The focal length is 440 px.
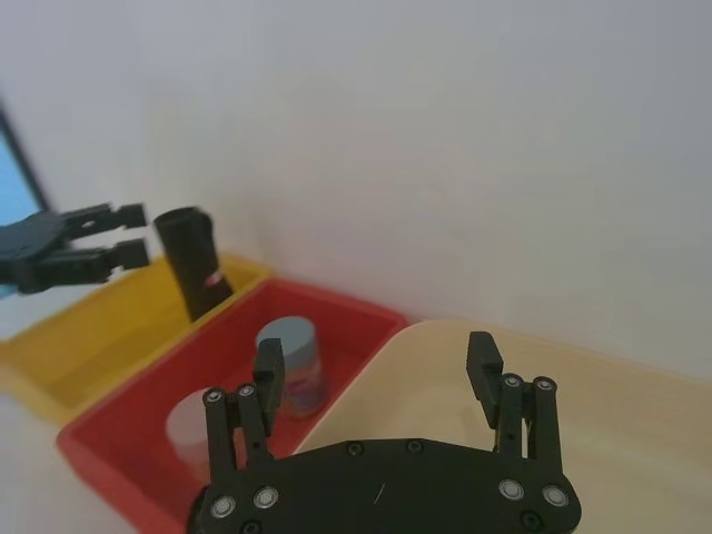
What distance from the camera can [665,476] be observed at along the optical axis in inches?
11.47

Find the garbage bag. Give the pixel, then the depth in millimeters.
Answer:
[191,259], 425 millimeters

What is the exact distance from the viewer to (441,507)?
9.8cm

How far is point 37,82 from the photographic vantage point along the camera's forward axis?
2.093ft

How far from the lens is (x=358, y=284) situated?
1.458 feet

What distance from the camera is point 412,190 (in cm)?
35.7

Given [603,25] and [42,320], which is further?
[42,320]

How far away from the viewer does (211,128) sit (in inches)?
18.09

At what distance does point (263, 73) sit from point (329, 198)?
0.12m

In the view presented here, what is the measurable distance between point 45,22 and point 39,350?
41.1 cm

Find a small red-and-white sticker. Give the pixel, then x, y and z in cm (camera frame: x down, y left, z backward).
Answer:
(214, 279), at (1.4, 14.7, -44.8)

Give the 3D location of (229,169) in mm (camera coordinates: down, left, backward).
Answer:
(-105, 140, -475)

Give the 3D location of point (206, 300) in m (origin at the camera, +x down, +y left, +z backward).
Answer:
(0.036, 0.156, -0.449)

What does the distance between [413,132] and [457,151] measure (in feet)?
0.12

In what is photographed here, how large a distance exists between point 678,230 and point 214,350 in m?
0.38

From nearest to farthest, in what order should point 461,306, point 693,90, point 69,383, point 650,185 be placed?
point 693,90
point 650,185
point 461,306
point 69,383

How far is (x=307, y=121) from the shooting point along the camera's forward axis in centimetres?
38.4

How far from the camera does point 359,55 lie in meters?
0.32

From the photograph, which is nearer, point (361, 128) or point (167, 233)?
point (361, 128)
